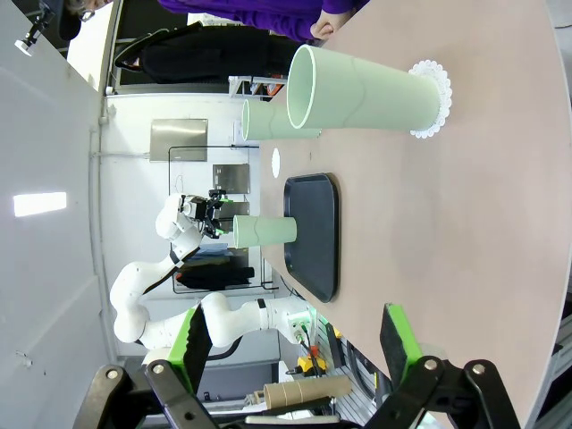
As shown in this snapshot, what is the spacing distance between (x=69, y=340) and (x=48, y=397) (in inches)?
31.92

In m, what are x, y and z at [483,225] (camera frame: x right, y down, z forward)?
(0.188, 0.002, 0.280)

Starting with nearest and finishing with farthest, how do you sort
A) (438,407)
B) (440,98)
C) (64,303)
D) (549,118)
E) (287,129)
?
(438,407) → (549,118) → (440,98) → (287,129) → (64,303)

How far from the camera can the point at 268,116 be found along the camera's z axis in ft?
2.020

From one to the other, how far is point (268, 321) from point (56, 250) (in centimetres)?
272.1

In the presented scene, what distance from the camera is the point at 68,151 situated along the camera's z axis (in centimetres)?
292.3

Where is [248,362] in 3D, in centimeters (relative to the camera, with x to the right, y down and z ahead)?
(-64.2, 208.8, 454.4)

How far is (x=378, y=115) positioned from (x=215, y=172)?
14.091 ft

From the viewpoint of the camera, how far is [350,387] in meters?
0.870

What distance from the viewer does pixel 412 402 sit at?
7.7cm

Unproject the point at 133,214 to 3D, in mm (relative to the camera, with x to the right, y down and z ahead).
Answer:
(-2169, -114, 4127)

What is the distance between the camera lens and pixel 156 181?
418.6 centimetres

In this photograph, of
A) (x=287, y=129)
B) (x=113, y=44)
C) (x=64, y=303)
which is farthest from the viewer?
(x=113, y=44)

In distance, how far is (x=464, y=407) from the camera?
84 millimetres

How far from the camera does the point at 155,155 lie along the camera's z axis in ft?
13.627

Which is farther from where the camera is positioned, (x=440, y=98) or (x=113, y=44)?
(x=113, y=44)

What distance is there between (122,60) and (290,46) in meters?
1.383

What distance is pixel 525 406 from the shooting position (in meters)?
0.207

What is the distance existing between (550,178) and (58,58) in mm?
3652

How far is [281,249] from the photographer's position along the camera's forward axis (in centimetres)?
100.2

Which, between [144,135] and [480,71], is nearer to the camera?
[480,71]

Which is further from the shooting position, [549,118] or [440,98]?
[440,98]

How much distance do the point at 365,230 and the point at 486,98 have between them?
0.290 m
